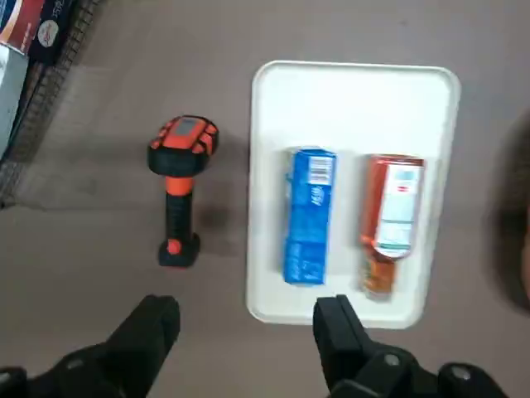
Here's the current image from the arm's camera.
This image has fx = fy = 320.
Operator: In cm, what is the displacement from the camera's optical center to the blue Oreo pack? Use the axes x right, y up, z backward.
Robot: (5.4, 3.4, -39.3)
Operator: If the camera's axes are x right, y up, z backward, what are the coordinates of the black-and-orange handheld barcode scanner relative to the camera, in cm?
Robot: (-9.9, 5.5, -36.1)
